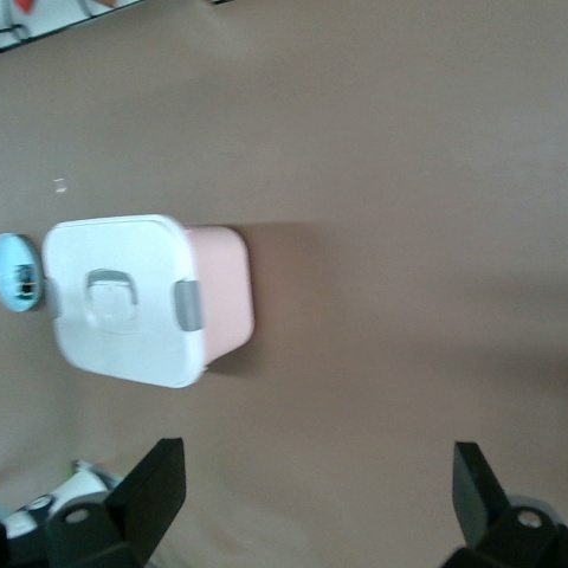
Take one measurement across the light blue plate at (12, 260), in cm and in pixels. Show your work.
Real size: about 18.2 cm
Edges: (8, 233), (23, 310)
Apparent size = sqrt((23 - 8)^2 + (310 - 233)^2) = 78 px
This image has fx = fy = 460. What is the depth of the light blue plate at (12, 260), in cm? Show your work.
Distance from the camera = focal length * real size / apparent size = 460 * 18.2 / 78 = 107.3 cm
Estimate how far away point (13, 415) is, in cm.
121.2
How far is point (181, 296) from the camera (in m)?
0.60
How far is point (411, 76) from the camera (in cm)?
55.3
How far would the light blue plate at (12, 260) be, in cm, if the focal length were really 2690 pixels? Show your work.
Distance from the camera = focal length * real size / apparent size = 2690 * 18.2 / 78 = 627.7 cm
